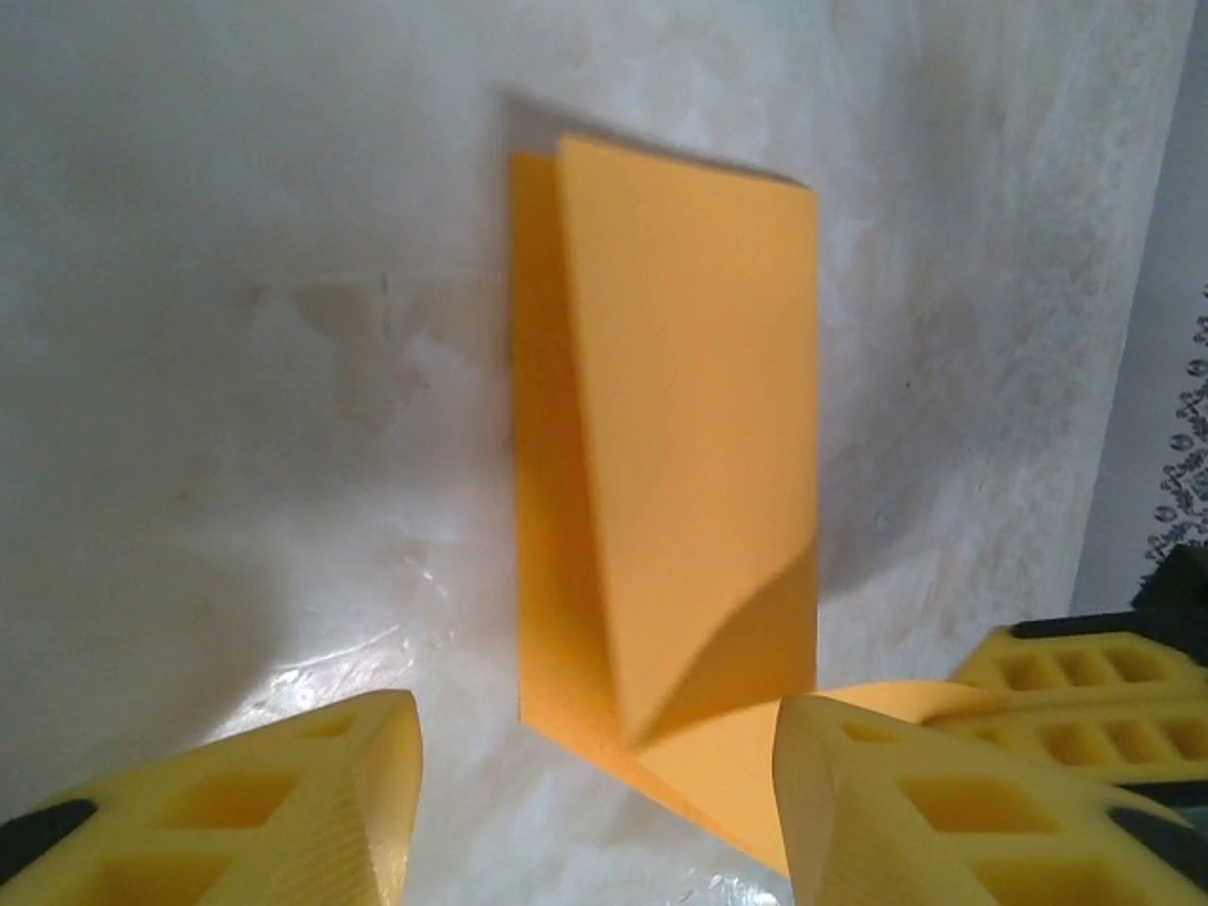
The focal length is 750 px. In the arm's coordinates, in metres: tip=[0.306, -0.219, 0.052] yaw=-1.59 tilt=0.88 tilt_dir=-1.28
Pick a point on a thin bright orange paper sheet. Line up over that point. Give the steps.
Thin bright orange paper sheet: at (665, 274)
Going straight down, the gripper lands at: (424, 642)
Gap right in the picture: about 0.045 m
Gap up in the picture: about 0.057 m
Picture right, in the arm's axes = (cos(yaw), sin(yaw)) = (cos(-1.59), sin(-1.59)) = (-0.019, -1.000)
Picture up, in the arm's axes = (-sin(yaw), cos(yaw)) = (1.000, -0.019)
Move = gap right * picture right + gap up * picture up = 0.045 * (-0.019, -1.000) + 0.057 * (1.000, -0.019) = (0.056, -0.046) m
Goal = tip + move = (0.306, -0.219) + (0.056, -0.046) = (0.362, -0.265) m
Distance to move = sqrt(0.056^2 + (-0.046)^2) = 0.072 m
Already lined up (within 0.02 m)? 0.072 >= 0.02, so no
